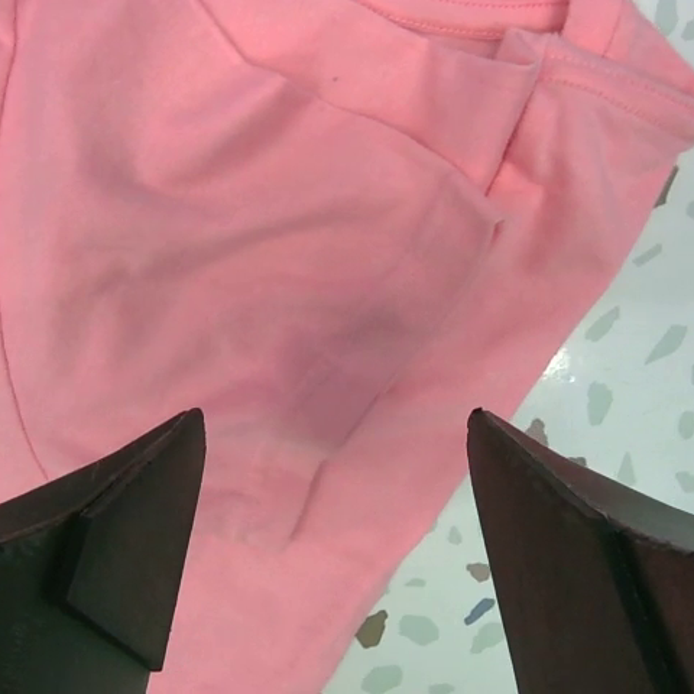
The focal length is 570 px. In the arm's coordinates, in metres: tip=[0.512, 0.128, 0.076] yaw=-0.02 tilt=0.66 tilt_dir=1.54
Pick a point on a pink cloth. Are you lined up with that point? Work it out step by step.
Pink cloth: pixel (320, 223)
Going straight down, the gripper lands at: (334, 369)
Offset right in the image ≈ -0.005 m
Offset up in the image ≈ 0.052 m
Image right, in the arm's axes = (cos(yaw), sin(yaw)) = (cos(-0.02), sin(-0.02)) = (1.000, -0.020)
Image up, in the arm's axes = (-sin(yaw), cos(yaw)) = (0.020, 1.000)
Move = offset right * image right + offset up * image up = -0.005 * (1.000, -0.020) + 0.052 * (0.020, 1.000) = (-0.004, 0.052) m
New position = tip + move = (0.512, 0.128) + (-0.004, 0.052) = (0.508, 0.180) m
Length of the move = sqrt((-0.004)^2 + 0.052^2) = 0.052 m
Lined up (within 0.02 m)? 0.052 >= 0.02, so no
